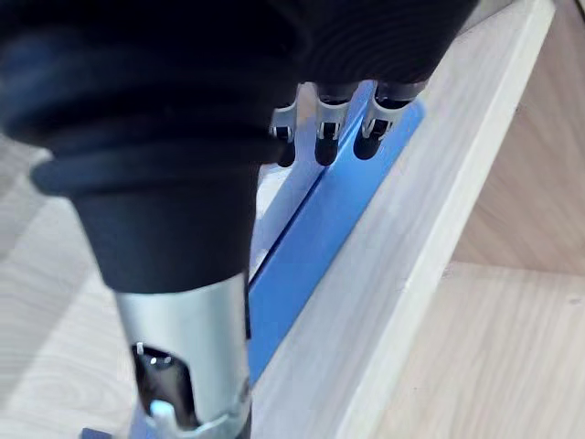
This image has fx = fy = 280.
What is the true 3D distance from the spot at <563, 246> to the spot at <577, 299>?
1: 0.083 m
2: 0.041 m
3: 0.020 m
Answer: 1
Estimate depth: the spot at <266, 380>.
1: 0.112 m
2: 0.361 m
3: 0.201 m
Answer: 3
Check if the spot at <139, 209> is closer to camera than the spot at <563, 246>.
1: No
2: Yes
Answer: 2
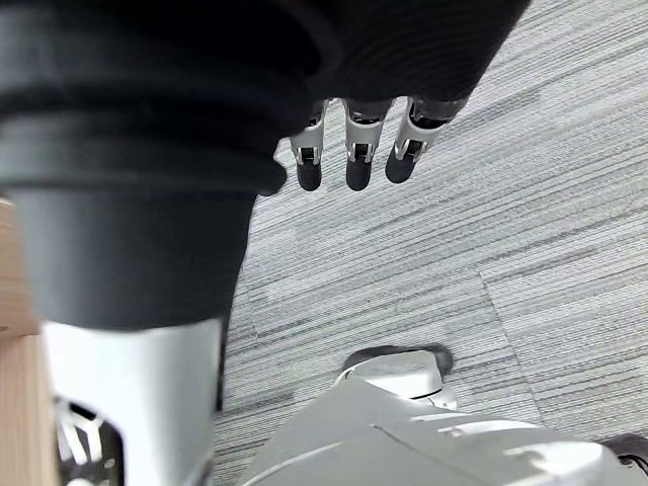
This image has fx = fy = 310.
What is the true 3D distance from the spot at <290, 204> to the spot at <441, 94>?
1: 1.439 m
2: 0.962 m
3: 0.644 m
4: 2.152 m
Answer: 3
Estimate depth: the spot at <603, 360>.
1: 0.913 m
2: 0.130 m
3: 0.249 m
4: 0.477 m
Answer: 4
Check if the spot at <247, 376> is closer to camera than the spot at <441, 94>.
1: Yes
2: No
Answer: 2
